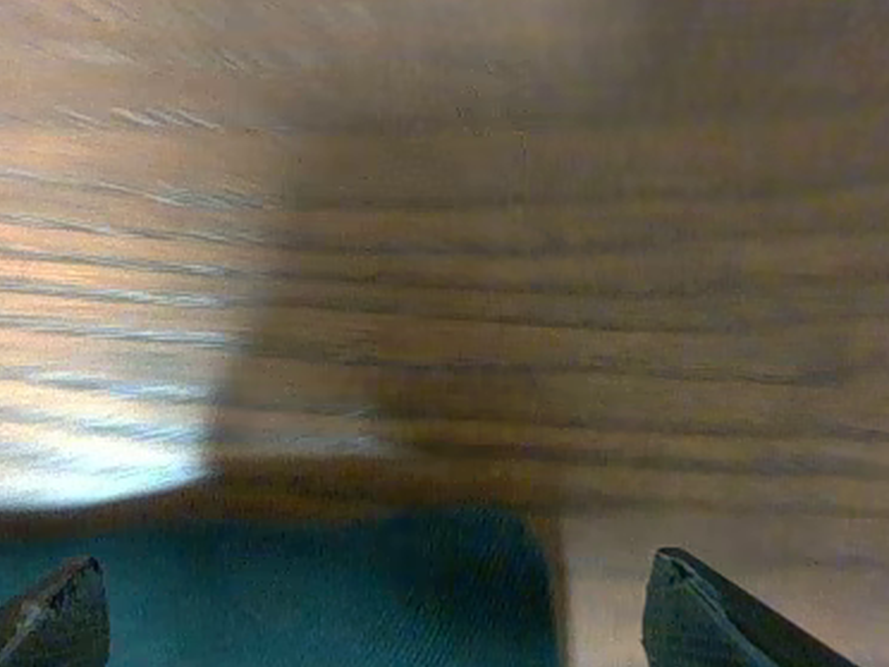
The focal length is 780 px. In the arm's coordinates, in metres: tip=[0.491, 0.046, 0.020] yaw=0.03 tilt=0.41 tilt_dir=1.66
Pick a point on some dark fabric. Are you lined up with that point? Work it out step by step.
Dark fabric: pixel (326, 646)
Spot straight below the gripper: (374, 557)
Error right in the image ≈ -0.007 m
Error up in the image ≈ -0.015 m
Image right, in the arm's axes = (cos(yaw), sin(yaw)) = (cos(0.03), sin(0.03)) = (1.000, 0.030)
Image up, in the arm's axes = (-sin(yaw), cos(yaw)) = (-0.030, 1.000)
Move = error right · image right + error up · image up = -0.007 · (1.000, 0.030) + (-0.015) · (-0.030, 1.000) = (-0.007, -0.015) m
New position = tip + move = (0.491, 0.046) + (-0.007, -0.015) = (0.484, 0.031) m
Distance to move = √((-0.007)² + (-0.015)²) = 0.017 m
Lined up (within 0.02 m)? 0.017 < 0.02, so yes
